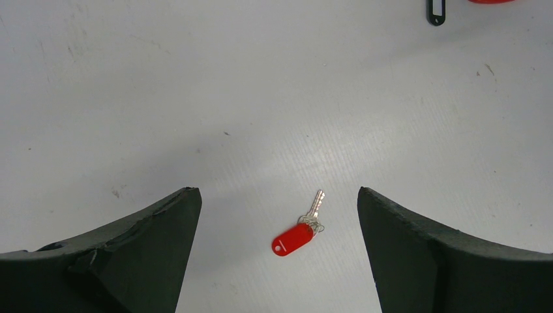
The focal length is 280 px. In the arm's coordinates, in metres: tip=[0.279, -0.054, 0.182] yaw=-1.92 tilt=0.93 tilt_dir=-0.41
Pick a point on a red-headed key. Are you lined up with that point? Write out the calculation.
Red-headed key: pixel (300, 234)
Going straight down, the gripper lands at: (267, 183)
Gap right in the picture ~ 0.036 m
Gap up in the picture ~ -0.056 m
Picture right, in the arm's axes = (cos(yaw), sin(yaw)) = (cos(-1.92), sin(-1.92)) = (-0.342, -0.940)
Picture up, in the arm's axes = (-sin(yaw), cos(yaw)) = (0.940, -0.342)
Move = gap right * picture right + gap up * picture up = 0.036 * (-0.342, -0.940) + (-0.056) * (0.940, -0.342) = (-0.065, -0.015) m
New position = tip + move = (0.279, -0.054) + (-0.065, -0.015) = (0.214, -0.069) m
Length of the move = sqrt((-0.065)**2 + (-0.015)**2) = 0.067 m
Lined up (within 0.02 m)? 0.067 >= 0.02, so no
